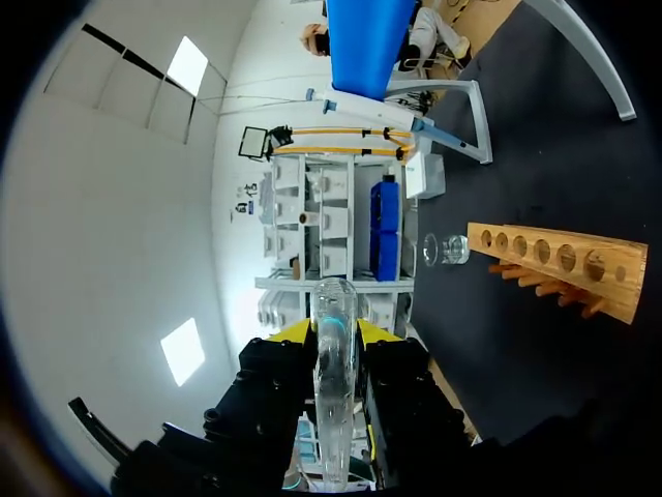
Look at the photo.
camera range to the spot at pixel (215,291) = 8.3 feet.
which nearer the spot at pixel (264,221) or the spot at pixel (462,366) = The spot at pixel (462,366).
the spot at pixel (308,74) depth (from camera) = 7.1 feet.
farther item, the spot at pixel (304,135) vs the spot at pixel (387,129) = The spot at pixel (304,135).
